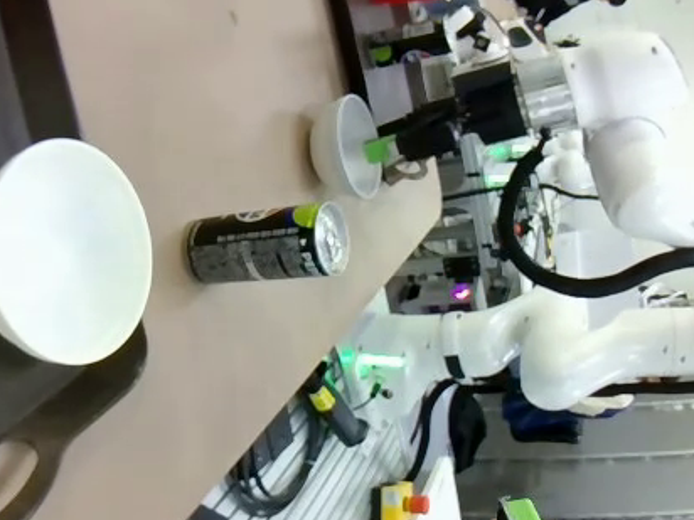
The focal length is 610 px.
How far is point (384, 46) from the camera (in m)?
0.759
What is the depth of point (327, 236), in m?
0.412
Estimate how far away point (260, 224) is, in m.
0.419
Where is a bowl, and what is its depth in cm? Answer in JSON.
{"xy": [58, 234], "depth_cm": 30.6}
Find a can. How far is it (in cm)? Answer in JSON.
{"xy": [297, 239], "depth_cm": 40.3}
